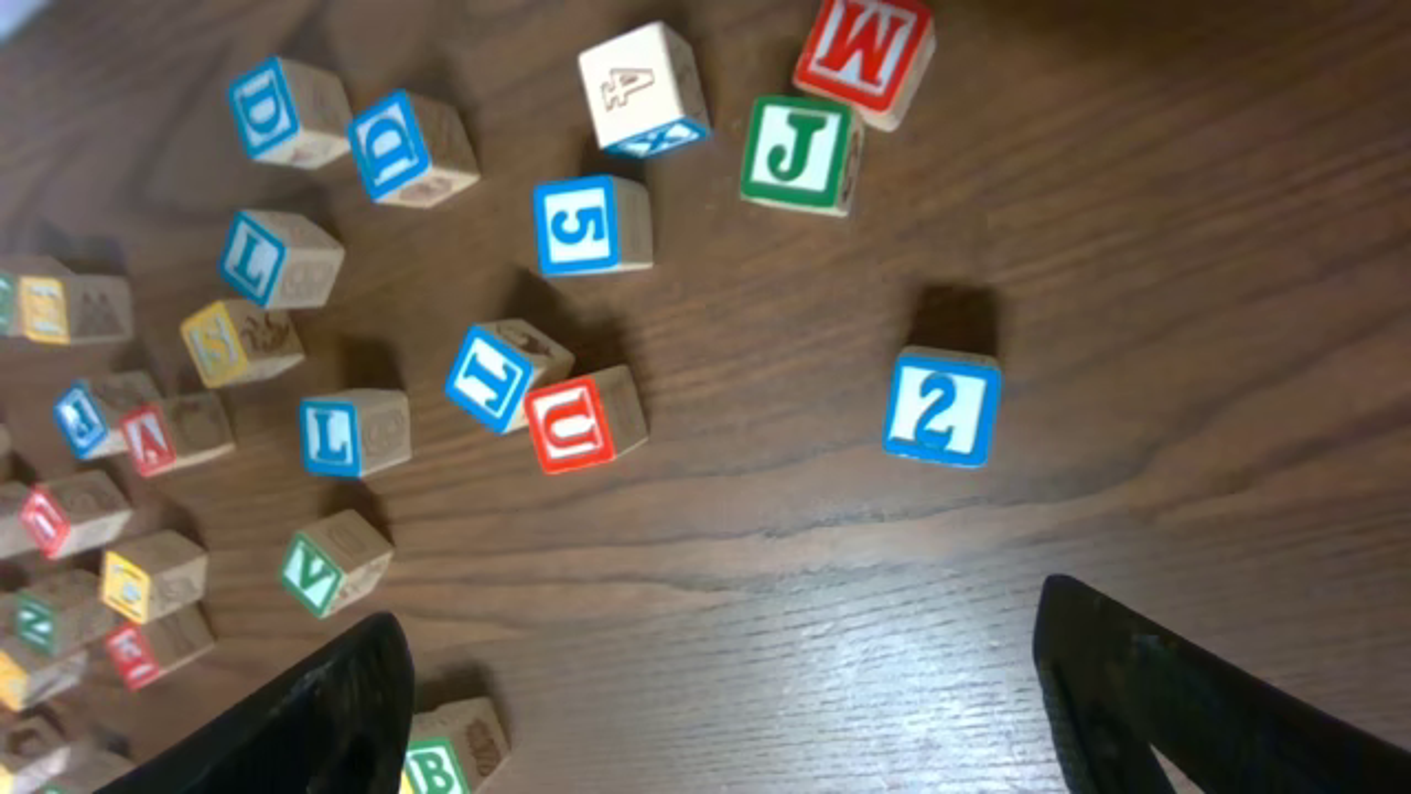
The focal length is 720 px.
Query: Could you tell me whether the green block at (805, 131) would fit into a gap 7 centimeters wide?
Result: yep
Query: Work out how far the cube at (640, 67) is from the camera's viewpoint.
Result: 22.1 centimeters
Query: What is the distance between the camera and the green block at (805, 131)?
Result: 20.8 centimeters
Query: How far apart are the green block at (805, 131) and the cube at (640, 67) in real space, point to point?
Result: 5.7 centimeters
